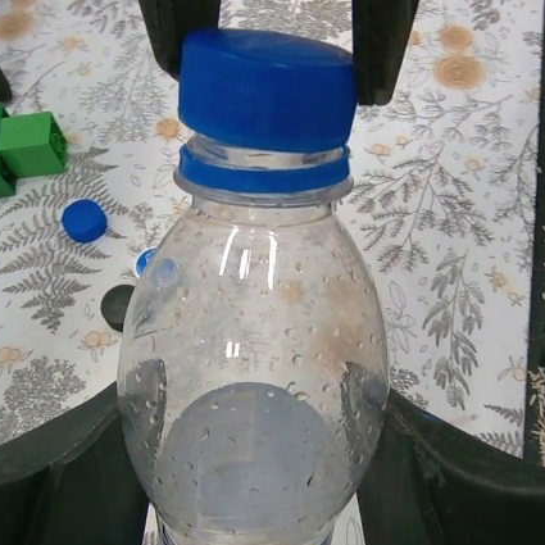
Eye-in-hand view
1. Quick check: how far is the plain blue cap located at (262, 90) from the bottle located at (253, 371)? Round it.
4 cm.
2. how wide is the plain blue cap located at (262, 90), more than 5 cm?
No.
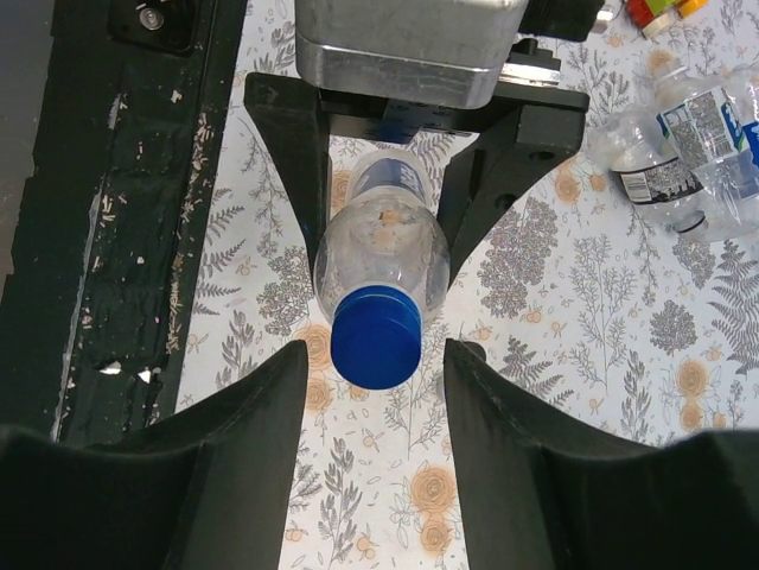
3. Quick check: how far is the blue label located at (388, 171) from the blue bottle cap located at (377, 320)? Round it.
13 cm.
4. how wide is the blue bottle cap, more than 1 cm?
Yes.
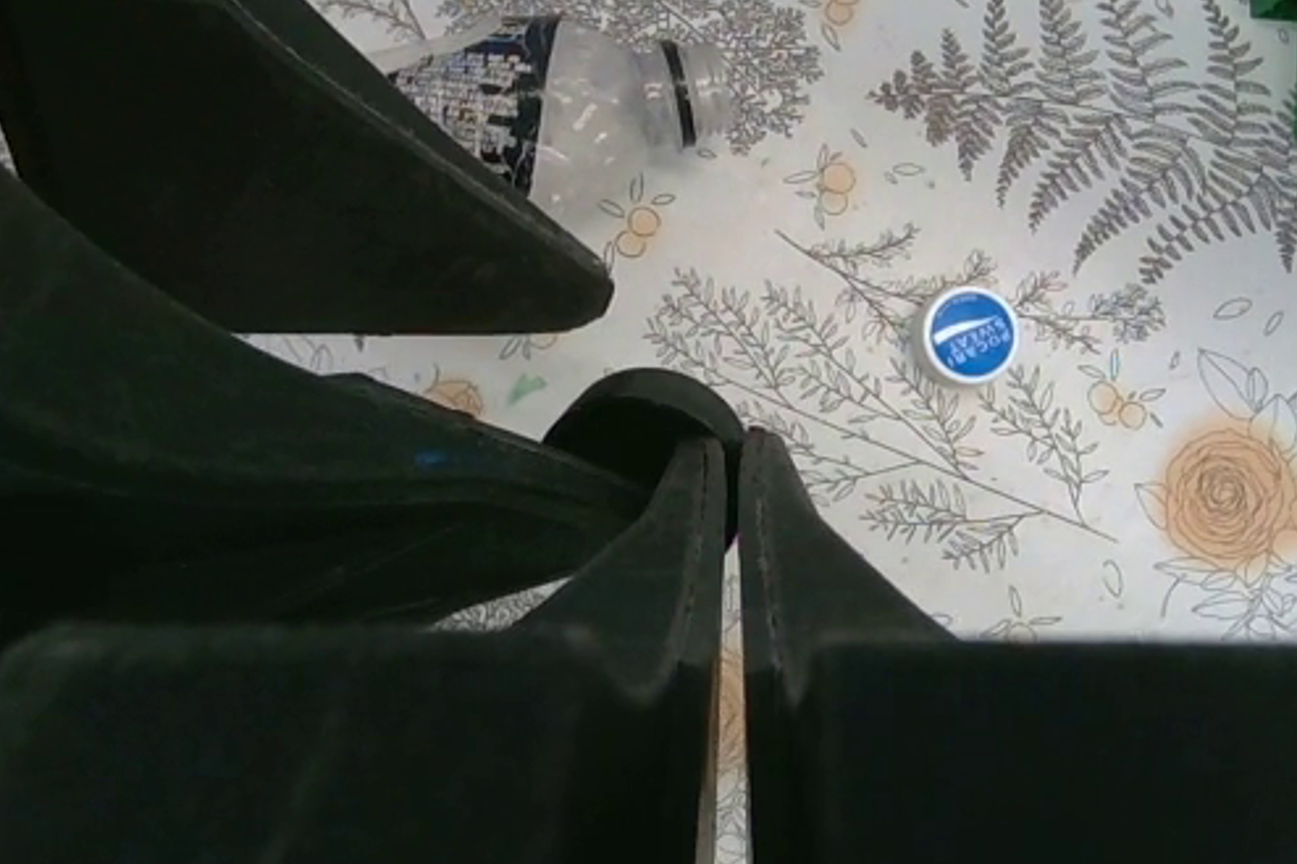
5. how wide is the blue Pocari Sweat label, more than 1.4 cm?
Yes.
